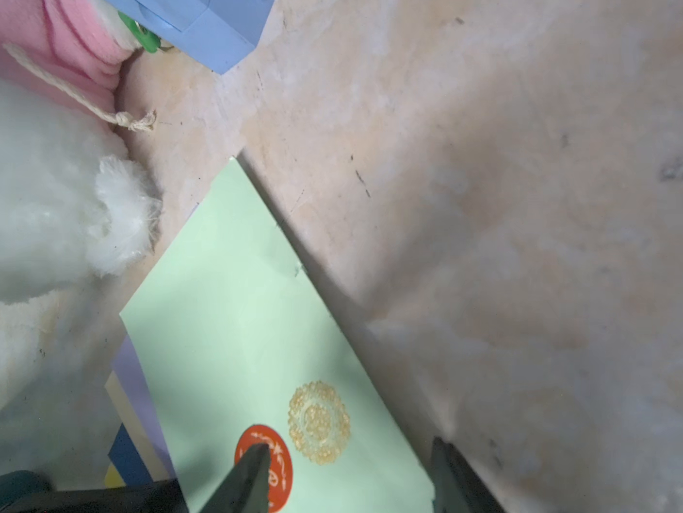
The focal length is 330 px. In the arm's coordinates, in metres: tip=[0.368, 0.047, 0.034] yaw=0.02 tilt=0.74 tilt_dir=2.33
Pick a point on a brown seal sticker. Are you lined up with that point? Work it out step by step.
Brown seal sticker: at (317, 418)
Going straight down, the gripper lands at: (377, 433)
Offset right in the picture ≈ -0.025 m
Offset up in the picture ≈ 0.001 m
Picture right, in the arm's axes = (cos(yaw), sin(yaw)) = (cos(0.02), sin(0.02)) = (1.000, 0.020)
Picture up, in the arm's axes = (-sin(yaw), cos(yaw)) = (-0.020, 1.000)
Move = offset right × picture right + offset up × picture up = -0.025 × (1.000, 0.020) + 0.001 × (-0.020, 1.000) = (-0.025, 0.001) m
Goal = tip + move = (0.368, 0.047) + (-0.025, 0.001) = (0.343, 0.048) m
Distance to move = √((-0.025)² + 0.001²) = 0.025 m
Lined up (within 0.02 m)? 0.025 ≥ 0.02, so no
